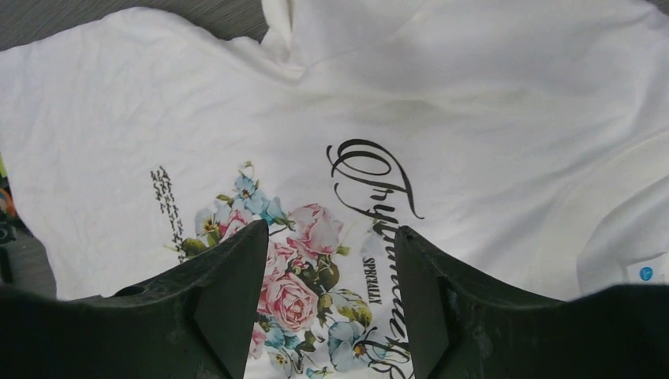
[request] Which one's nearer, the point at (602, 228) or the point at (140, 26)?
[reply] The point at (602, 228).
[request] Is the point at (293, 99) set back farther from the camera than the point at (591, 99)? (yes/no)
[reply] Yes.
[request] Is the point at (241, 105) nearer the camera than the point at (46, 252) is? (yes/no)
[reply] Yes.
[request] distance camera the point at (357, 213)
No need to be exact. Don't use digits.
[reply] Twenty-eight centimetres.
